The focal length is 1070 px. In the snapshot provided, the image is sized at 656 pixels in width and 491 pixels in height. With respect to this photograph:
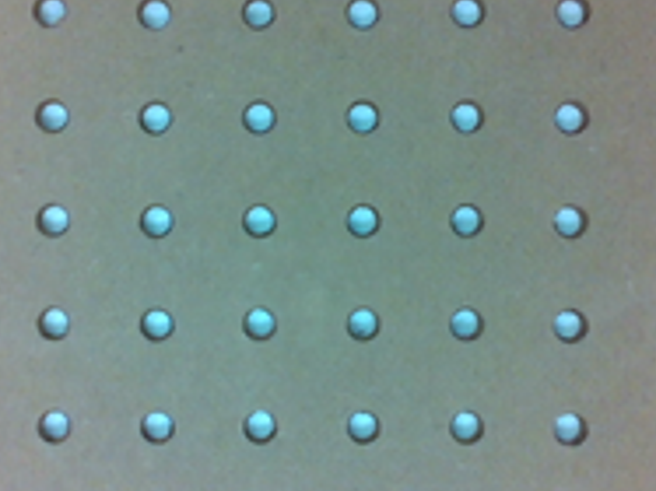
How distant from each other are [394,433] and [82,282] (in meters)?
0.085

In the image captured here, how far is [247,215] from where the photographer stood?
0.863 feet

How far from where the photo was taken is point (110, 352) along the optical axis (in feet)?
0.858

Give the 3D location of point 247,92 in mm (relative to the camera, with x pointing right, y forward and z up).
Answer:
(-20, 261, 37)

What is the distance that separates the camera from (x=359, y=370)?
26.3 cm

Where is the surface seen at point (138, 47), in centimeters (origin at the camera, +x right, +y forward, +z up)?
(-4.6, 26.1, 4.8)

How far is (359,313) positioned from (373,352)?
0.010 meters

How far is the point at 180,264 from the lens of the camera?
261 mm

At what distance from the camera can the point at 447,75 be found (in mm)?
262

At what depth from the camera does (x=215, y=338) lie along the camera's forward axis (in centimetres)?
26.2

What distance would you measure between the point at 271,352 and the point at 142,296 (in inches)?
1.36

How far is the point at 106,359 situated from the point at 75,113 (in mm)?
60

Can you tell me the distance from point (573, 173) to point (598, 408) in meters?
0.057

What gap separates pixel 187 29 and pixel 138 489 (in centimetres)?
11.3

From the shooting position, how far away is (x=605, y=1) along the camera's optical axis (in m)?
0.263

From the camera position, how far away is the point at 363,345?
0.862 feet

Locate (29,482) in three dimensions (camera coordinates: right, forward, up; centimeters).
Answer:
(-7.3, 26.2, -5.8)

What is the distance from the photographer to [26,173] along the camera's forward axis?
26.1 centimetres
